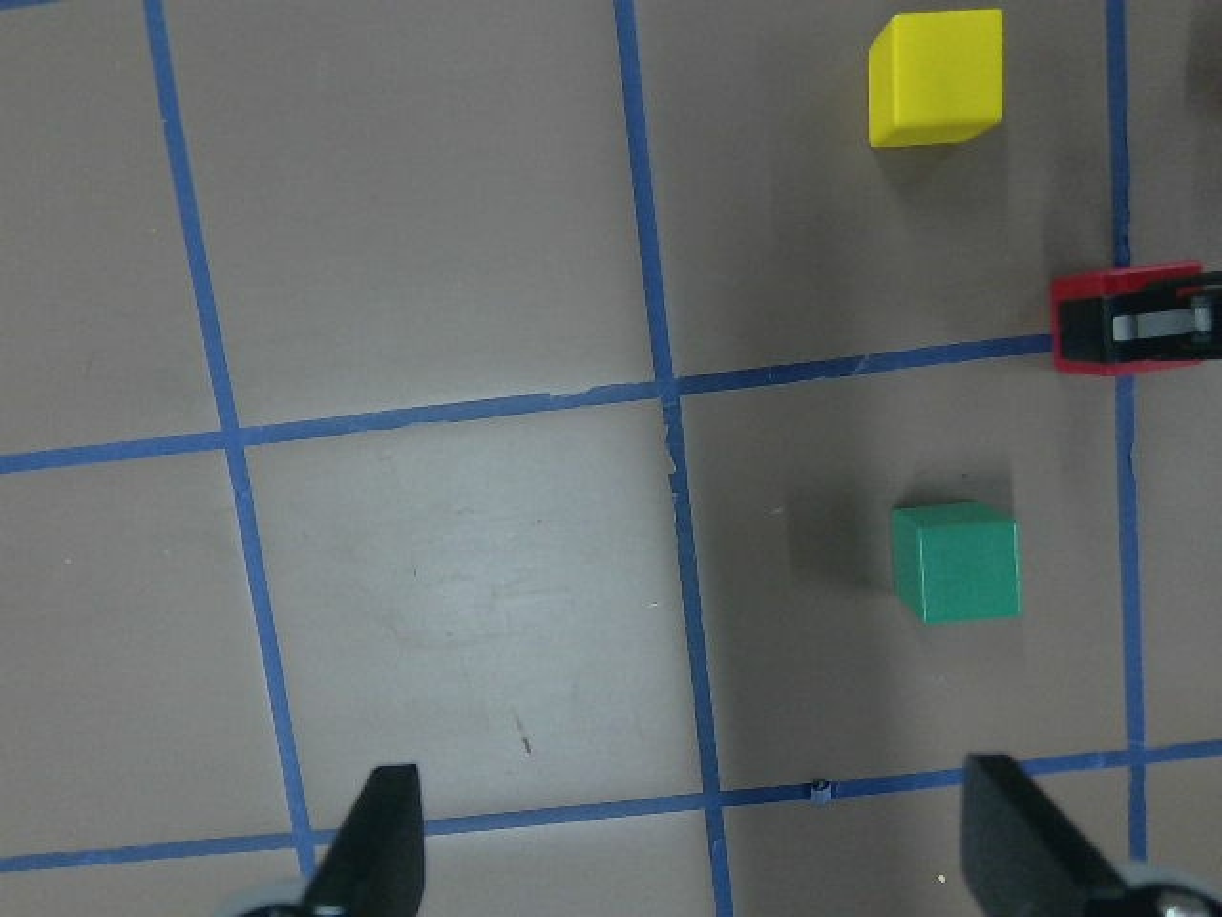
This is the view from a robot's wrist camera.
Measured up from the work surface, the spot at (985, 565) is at 48 mm.
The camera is 478 mm above the work surface.
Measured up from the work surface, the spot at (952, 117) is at 48 mm.
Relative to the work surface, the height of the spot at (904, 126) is 43 mm.
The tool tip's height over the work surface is 328 mm.
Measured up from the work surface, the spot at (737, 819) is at 0 mm.
